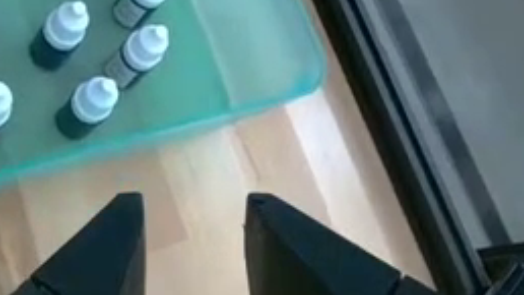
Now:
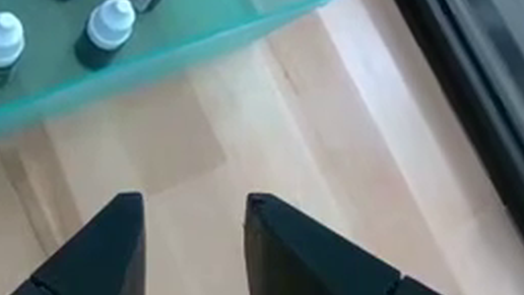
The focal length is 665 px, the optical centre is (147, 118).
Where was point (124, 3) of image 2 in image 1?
[110, 82]
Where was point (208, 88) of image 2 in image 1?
[176, 167]
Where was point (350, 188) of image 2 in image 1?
hidden
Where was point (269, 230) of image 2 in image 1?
on the gripper
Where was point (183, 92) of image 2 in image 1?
[154, 168]
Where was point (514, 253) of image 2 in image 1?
out of view
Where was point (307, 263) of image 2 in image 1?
on the gripper
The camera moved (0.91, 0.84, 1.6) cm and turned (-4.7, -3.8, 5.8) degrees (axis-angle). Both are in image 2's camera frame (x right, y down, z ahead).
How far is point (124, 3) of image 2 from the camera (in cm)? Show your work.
Same point in image 1: (110, 82)
Lens distortion: small
Without the rotation = (110, 82) rotated by (4.7, 3.8, -5.8) degrees = (148, 29)
Disparity in y = 29 - 3 = 26 px
Pixels from centre = 29 - 118 = -89 px
Depth = (focal length * move down - pixels from centre * move ahead) / disparity = (665 * 0.84 - (-89) * 1.6) / 26 = (558.6 - (-142.4)) / 26 = 701 / 26 = 27.0 cm
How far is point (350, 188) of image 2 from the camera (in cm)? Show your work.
Same point in image 1: hidden, so can't triangulate
Depth by eye ≈ 32.4 cm
